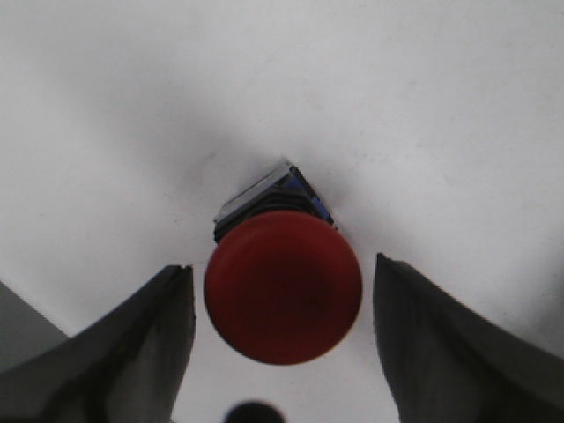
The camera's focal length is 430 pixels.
From where the fingers are now, what move reaches the red button at column 283, row 294? Give all three directions. I need it in cm. Reply in plain English.

0.0 cm to the right, 1.4 cm up and 1.0 cm back, relative to the hand.

